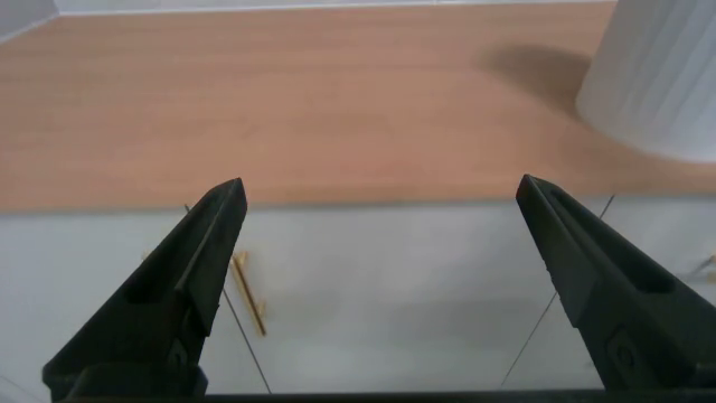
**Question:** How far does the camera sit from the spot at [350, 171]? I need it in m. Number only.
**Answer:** 0.301

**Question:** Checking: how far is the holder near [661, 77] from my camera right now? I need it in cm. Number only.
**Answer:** 29.5

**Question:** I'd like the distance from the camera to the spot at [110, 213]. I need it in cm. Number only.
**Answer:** 30.8

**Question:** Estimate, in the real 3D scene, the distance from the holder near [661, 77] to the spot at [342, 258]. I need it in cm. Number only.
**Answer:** 31.8

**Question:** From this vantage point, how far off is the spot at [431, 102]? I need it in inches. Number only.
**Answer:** 15.8

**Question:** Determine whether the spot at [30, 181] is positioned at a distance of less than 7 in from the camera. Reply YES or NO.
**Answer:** NO

